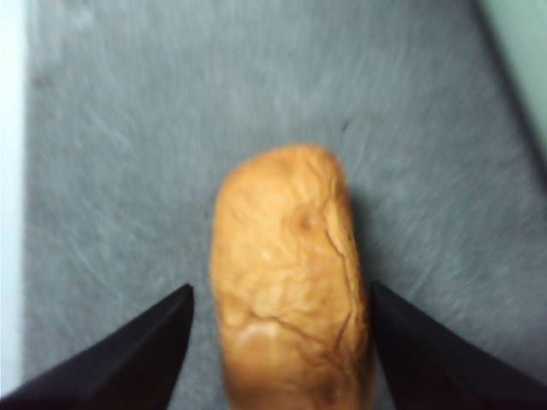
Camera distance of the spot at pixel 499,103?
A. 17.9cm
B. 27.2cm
A
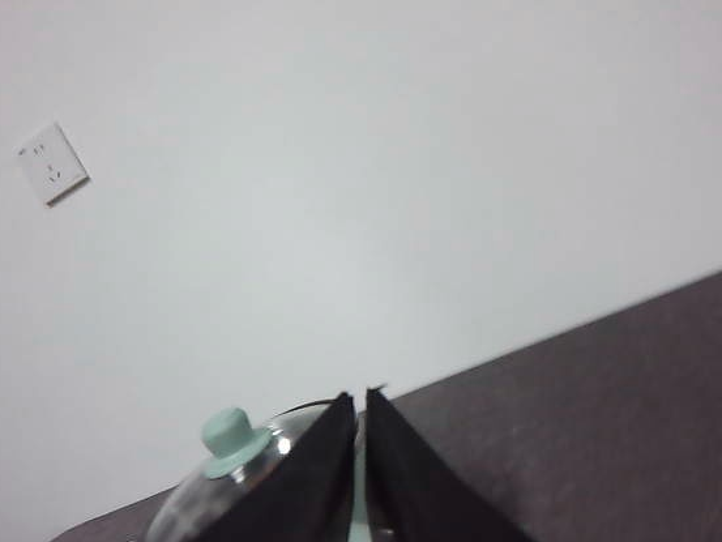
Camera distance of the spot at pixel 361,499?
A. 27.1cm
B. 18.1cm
A
